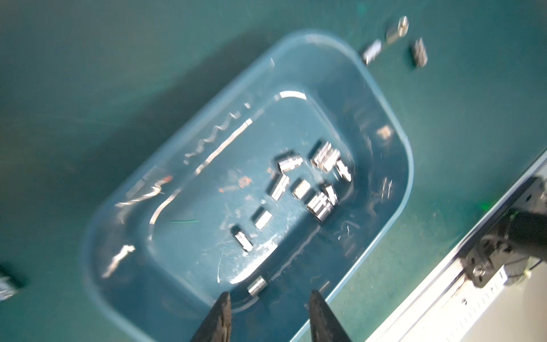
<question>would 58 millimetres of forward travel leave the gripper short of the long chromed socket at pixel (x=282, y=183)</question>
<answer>Yes.</answer>
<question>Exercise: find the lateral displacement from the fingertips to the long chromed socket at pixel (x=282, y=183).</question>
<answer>0.5 inches right.</answer>
